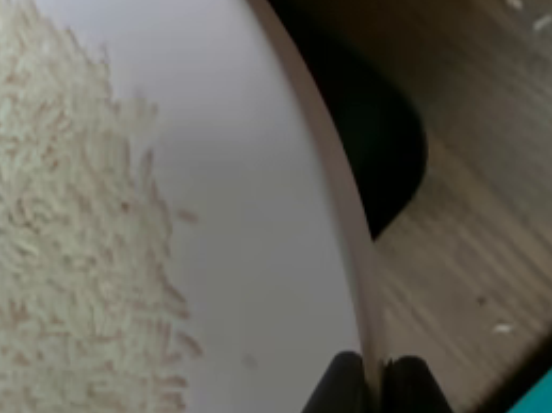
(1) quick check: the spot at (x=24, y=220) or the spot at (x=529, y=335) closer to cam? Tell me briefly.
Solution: The spot at (x=24, y=220), it seems.
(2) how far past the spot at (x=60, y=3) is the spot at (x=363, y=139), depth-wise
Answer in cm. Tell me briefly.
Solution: Just about 5.0 centimetres.
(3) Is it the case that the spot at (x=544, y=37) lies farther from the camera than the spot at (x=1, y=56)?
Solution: Yes.
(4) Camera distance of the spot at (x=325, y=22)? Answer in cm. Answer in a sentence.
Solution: It's about 22.8 centimetres away.
